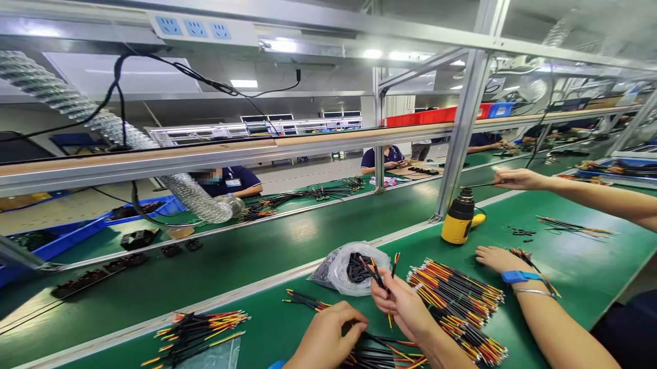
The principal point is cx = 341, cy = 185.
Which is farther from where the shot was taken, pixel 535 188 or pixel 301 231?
pixel 301 231

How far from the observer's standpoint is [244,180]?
1.231 metres

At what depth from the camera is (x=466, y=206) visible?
1.623 ft

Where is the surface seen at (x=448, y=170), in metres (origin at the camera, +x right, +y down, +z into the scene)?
(0.388, -0.071, 0.593)

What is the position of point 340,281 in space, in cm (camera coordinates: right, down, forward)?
(-0.3, 31.8, 40.5)

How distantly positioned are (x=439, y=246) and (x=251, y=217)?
90.4cm

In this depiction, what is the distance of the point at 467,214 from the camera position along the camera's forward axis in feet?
1.642

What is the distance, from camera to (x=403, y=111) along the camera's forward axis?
14.873ft

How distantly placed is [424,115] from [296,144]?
0.566 m

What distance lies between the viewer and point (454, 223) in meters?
0.523

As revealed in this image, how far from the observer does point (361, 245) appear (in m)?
0.456

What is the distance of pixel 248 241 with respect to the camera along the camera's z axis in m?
0.775

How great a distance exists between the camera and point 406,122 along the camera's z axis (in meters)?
0.729

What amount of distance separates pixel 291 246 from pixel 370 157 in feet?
3.637

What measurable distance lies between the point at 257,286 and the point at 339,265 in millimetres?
268

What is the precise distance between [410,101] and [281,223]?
15.910 ft

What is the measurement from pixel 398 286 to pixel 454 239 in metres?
0.384

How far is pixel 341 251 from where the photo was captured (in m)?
0.441

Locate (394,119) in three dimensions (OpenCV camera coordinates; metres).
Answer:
(0.257, -0.427, 0.798)
